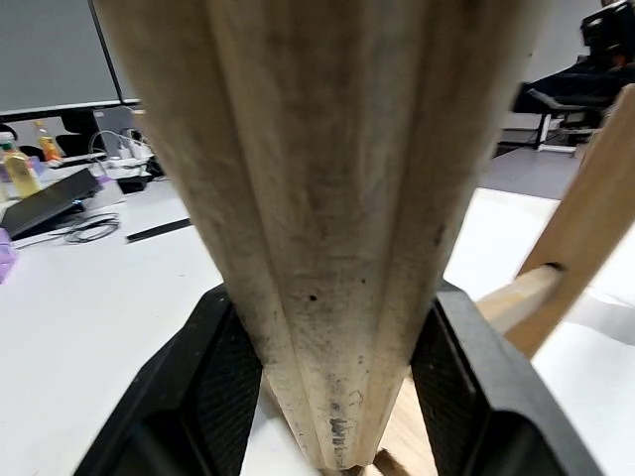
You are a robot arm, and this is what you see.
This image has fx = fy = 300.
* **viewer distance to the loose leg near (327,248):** 2 in
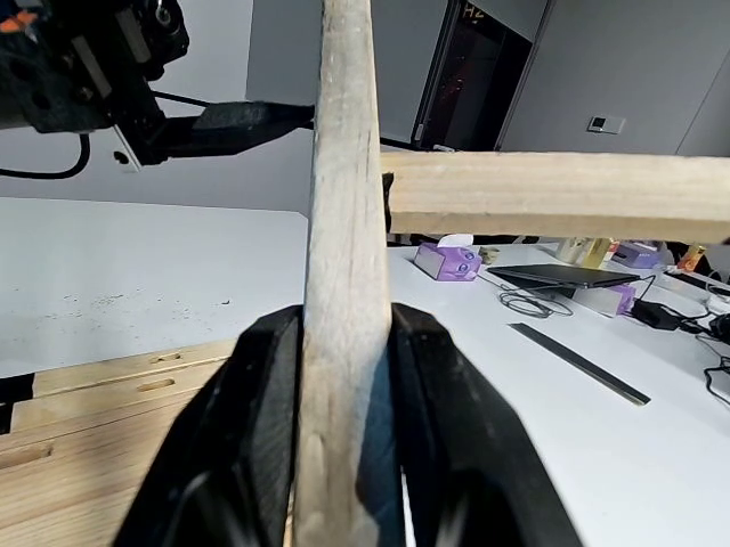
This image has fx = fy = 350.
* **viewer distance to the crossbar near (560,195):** 4 in
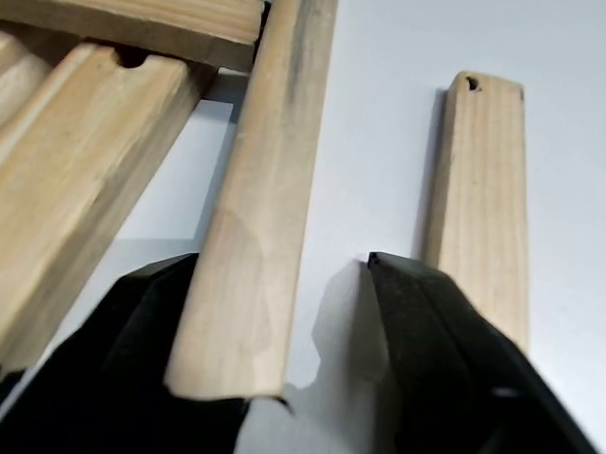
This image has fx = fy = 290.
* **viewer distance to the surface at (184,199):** 4 in
